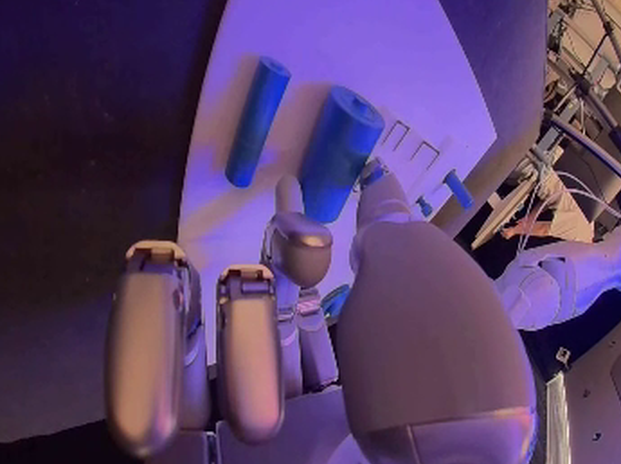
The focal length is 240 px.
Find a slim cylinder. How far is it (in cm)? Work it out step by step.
Pixel: (256, 121)
Opposite edges: (234, 186), (275, 63)
Size in pixels = sqrt((275 - 234)**2 + (186 - 63)**2) = 130 px
Real size ~ 5.0 cm
Distance = focal length * real size / size in pixels = 240 * 5.0 / 130 = 9.2 cm
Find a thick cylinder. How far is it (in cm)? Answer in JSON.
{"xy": [341, 153], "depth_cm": 12.1}
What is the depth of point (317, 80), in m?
0.113
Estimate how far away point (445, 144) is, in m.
0.236
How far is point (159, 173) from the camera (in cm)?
9.9
